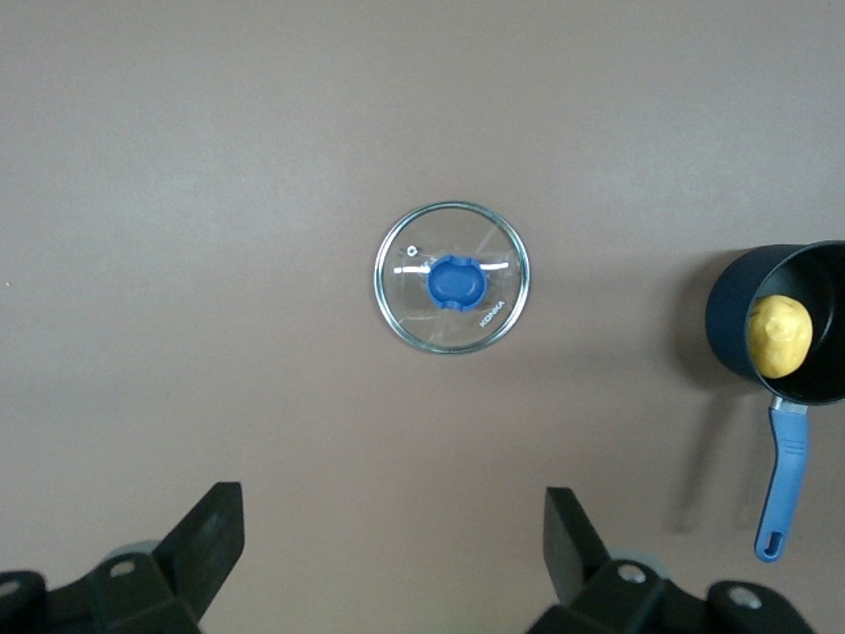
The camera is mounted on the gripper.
Measured horizontally, which is nearer the right border of the photo: the blue knob or the yellow potato?
The yellow potato
Would a robot that believes the blue knob is further right than the yellow potato in this view be mistaken?
Yes
